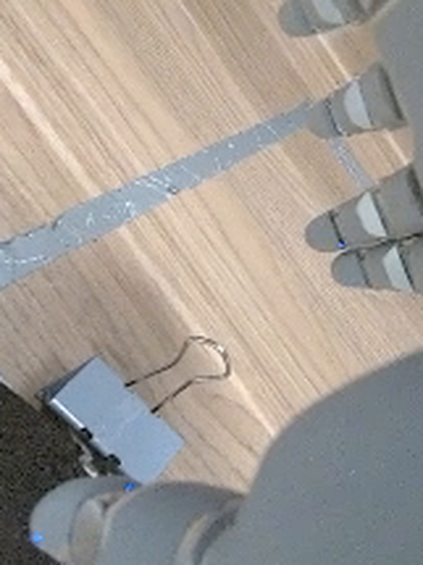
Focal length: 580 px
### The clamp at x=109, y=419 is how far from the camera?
approximately 23.7 centimetres

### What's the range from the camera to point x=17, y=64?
approximately 31.2 centimetres

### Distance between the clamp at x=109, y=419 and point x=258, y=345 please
approximately 12.7 centimetres

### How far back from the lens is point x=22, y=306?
approximately 26.7 centimetres

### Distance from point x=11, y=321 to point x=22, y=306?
approximately 0.9 centimetres

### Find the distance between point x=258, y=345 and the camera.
approximately 34.6 centimetres

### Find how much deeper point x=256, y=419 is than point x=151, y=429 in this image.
approximately 8.0 centimetres

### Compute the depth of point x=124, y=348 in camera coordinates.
approximately 29.1 centimetres

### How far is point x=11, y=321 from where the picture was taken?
approximately 26.2 centimetres

